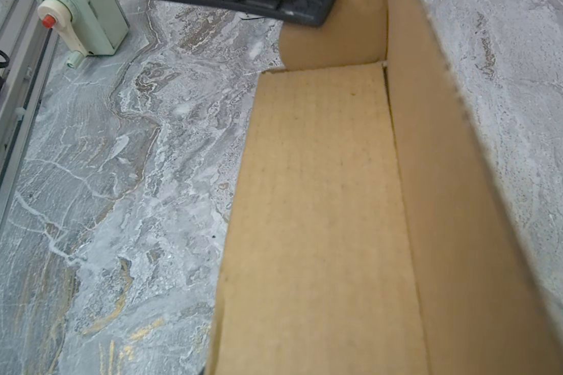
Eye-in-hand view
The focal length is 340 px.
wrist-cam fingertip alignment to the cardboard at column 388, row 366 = 1 cm right, 3 cm up
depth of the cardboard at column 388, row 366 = 6 cm
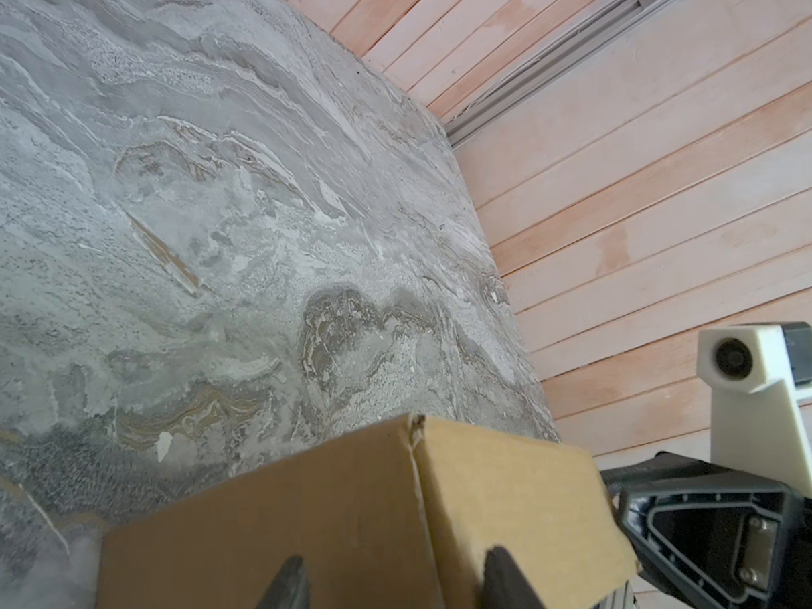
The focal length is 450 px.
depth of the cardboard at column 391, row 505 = 10 cm
